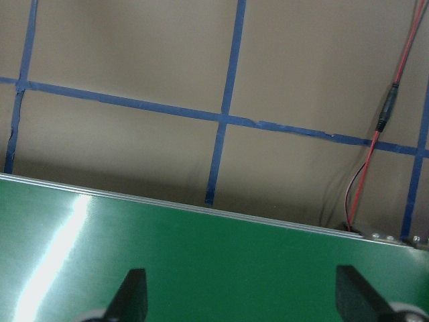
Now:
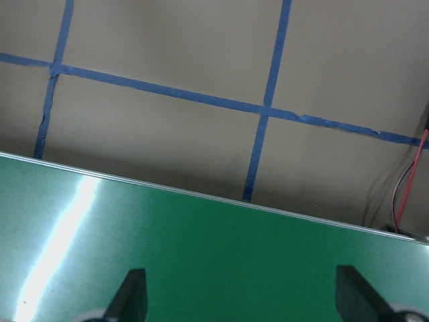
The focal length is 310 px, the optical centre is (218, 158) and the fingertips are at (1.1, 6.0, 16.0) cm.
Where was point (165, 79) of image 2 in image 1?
[127, 91]
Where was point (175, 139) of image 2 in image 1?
[138, 149]
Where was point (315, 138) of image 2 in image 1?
[272, 143]
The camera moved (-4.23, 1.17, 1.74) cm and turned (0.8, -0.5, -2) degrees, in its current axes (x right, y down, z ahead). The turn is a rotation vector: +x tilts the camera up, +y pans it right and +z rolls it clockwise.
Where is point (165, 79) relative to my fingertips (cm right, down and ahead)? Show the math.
In image 1: (127, 91)
Lens distortion: small
Corrected for the turn = (127, 91) rotated by (-0.8, 0.5, 2) degrees = (132, 93)
Disparity in x = 132 - 165 = -33 px
Pixels from centre = 132 - 218 = -86 px
Depth = (focal length * move right - pixels from centre * move ahead) / disparity = (310 * (-4.23) - (-86) * 1.74) / (-33) = (-1311.3 - (-149.64)) / (-33) = -1161.66 / (-33) = 35.2 cm
Right of the camera = (x - centre x) * depth / focal length = (165 - 218) * 35.2 / 310 = -6.0 cm
Down from the camera = (y - centre y) * depth / focal length = (79 - 158) * 35.2 / 310 = -9.0 cm
Offset = (right, down, depth) - fingertips = (-6.0, -9.0, 35.2) - (1.1, 6.0, 16.0) = (-7.1, -15.0, 19.2) cm
Between the fingers? no
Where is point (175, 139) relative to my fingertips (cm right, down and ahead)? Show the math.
In image 1: (138, 149)
Lens distortion: small
Corrected for the turn = (138, 149) rotated by (-0.8, 0.5, 2) degrees = (141, 151)
Disparity in x = 141 - 175 = -34 px
Pixels from centre = 141 - 218 = -77 px
Depth = (focal length * move right - pixels from centre * move ahead) / disparity = (310 * (-4.23) - (-77) * 1.74) / (-34) = (-1311.3 - (-133.98)) / (-34) = -1177.32 / (-34) = 34.6 cm
Right of the camera = (x - centre x) * depth / focal length = (175 - 218) * 34.6 / 310 = -4.8 cm
Down from the camera = (y - centre y) * depth / focal length = (139 - 158) * 34.6 / 310 = -2.1 cm
Offset = (right, down, depth) - fingertips = (-4.8, -2.1, 34.6) - (1.1, 6.0, 16.0) = (-5.9, -8.1, 18.6) cm
Between the fingers? no
